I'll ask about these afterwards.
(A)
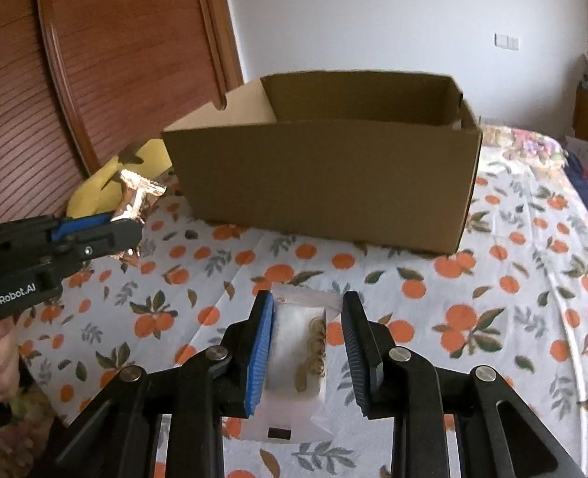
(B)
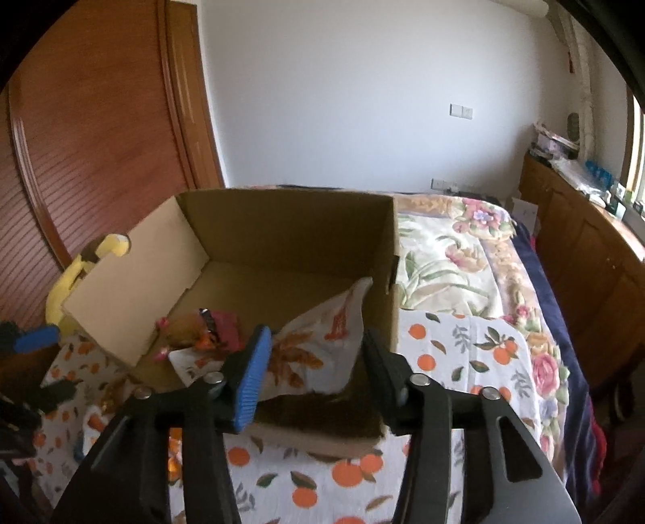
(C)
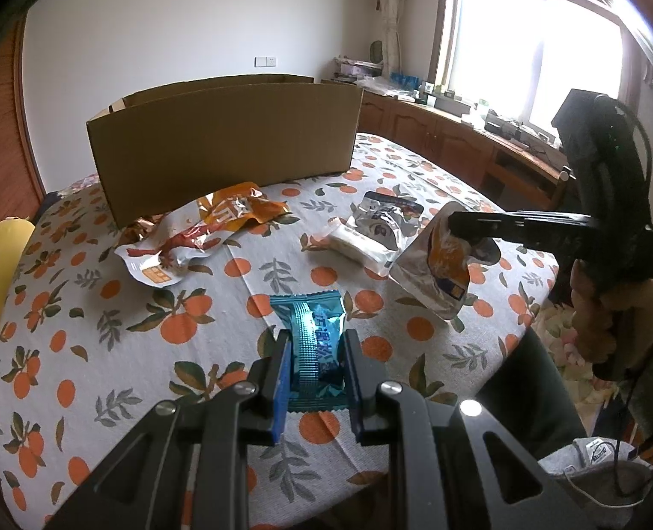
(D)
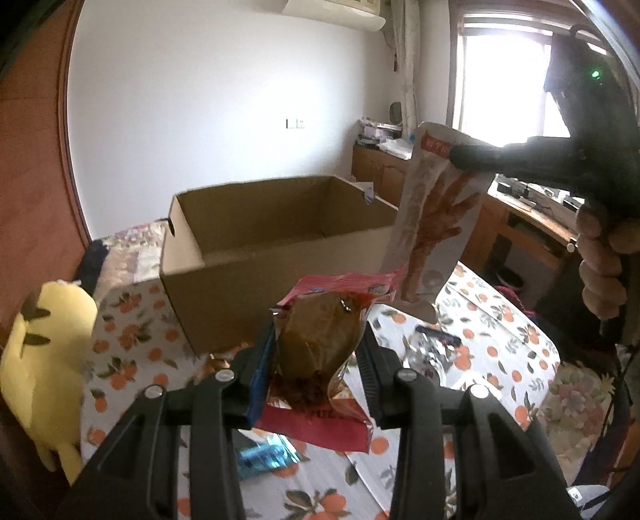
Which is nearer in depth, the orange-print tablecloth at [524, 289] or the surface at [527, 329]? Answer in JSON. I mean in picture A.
{"value": "surface at [527, 329]"}
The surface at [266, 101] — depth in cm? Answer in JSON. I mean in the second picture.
{"value_cm": 156.3}
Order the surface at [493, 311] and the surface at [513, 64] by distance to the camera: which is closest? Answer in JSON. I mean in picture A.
{"value": "surface at [493, 311]"}
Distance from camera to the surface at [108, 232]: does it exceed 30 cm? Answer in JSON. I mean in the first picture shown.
{"value": false}
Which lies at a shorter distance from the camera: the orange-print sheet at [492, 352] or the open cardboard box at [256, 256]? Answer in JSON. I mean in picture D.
{"value": "open cardboard box"}
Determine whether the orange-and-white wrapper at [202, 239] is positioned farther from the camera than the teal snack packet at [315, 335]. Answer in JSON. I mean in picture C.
{"value": true}
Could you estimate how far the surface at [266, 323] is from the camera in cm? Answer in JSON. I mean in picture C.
{"value_cm": 16.3}
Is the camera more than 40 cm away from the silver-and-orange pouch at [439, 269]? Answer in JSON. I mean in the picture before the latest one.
{"value": false}
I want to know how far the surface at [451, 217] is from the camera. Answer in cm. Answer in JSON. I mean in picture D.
{"value_cm": 16.9}
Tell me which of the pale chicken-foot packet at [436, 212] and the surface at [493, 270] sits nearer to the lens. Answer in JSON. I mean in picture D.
{"value": "pale chicken-foot packet at [436, 212]"}
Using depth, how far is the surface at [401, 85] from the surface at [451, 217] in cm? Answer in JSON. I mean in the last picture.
{"value_cm": 226.1}
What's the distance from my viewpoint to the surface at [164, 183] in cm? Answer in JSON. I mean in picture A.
{"value_cm": 45.6}
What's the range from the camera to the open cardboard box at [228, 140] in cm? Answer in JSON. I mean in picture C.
{"value_cm": 22.9}
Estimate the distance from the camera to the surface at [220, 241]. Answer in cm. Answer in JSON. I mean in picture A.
{"value_cm": 31.3}
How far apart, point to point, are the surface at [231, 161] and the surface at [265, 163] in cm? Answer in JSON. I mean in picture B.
{"value_cm": 33.6}
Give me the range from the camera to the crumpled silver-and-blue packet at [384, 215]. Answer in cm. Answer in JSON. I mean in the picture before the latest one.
{"value_cm": 23.7}
